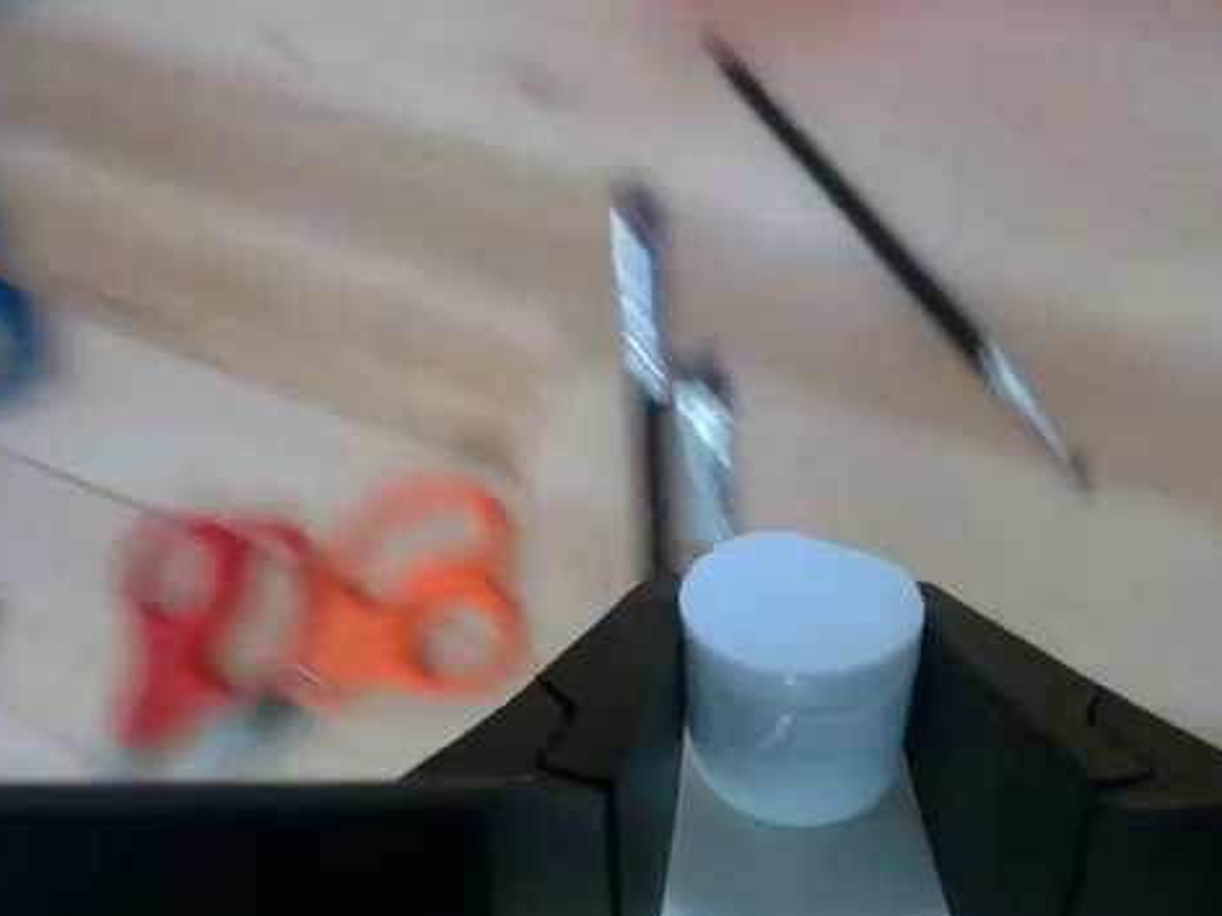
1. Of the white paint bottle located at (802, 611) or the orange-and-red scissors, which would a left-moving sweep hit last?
the orange-and-red scissors
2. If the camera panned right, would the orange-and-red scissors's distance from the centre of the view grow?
yes
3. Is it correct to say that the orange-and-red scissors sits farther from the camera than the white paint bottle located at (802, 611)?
yes
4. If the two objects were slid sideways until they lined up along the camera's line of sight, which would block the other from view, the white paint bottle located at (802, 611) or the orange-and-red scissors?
the white paint bottle
